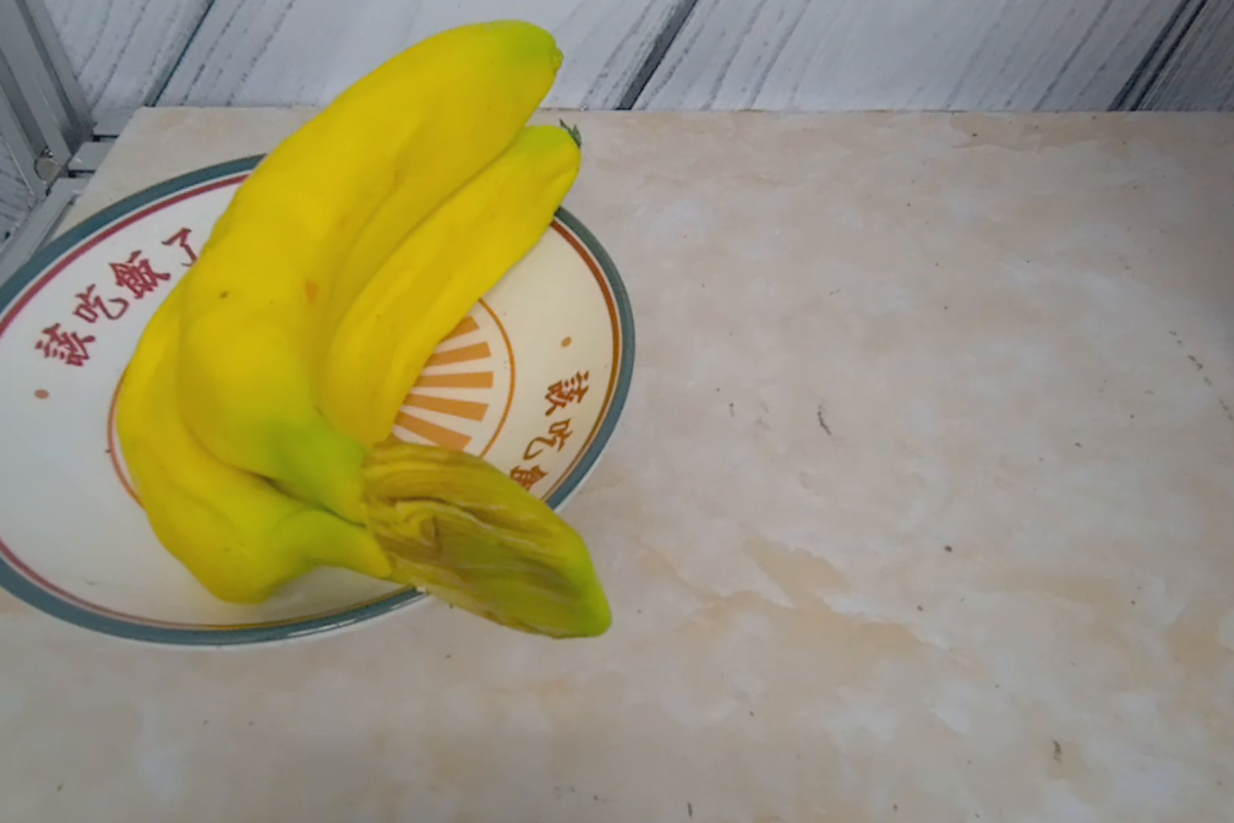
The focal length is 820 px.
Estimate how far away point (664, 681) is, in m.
0.202
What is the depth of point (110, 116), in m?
0.394
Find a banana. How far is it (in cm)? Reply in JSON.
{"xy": [482, 228], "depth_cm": 24.5}
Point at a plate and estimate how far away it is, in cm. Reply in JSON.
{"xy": [516, 397], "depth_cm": 24.7}
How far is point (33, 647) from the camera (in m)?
0.209
